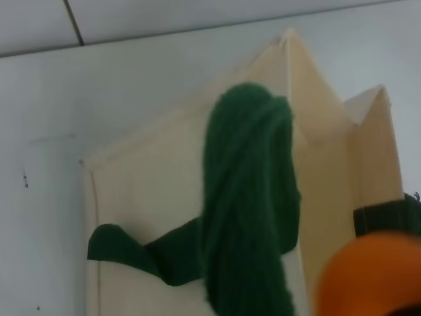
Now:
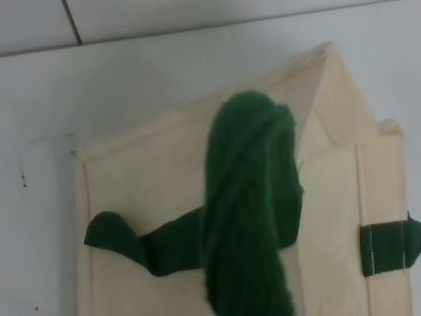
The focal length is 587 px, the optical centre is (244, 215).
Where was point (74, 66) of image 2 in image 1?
[75, 66]
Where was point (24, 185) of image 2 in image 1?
[26, 185]
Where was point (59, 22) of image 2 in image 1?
[60, 23]
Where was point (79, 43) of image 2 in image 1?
[81, 43]
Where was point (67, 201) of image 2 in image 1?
[69, 201]
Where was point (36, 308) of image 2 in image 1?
[38, 309]
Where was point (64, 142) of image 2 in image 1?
[65, 142]
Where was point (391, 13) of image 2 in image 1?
[392, 12]
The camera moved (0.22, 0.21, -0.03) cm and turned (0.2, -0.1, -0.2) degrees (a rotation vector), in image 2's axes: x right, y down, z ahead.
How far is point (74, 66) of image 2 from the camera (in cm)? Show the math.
Match in image 1: (75, 66)
Lens distortion: small
Without the rotation = (75, 66) rotated by (-0.2, 0.1, 0.2) degrees = (77, 68)
Shift in x = 77 - 74 = 3 px, too small to triangulate
Depth ≈ 52.3 cm
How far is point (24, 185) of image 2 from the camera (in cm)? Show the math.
Match in image 1: (26, 185)
Lens distortion: small
Without the rotation = (26, 185) rotated by (-0.2, 0.1, 0.2) degrees = (27, 186)
Shift in x = 27 - 24 = 3 px, too small to triangulate
Depth ≈ 49.8 cm
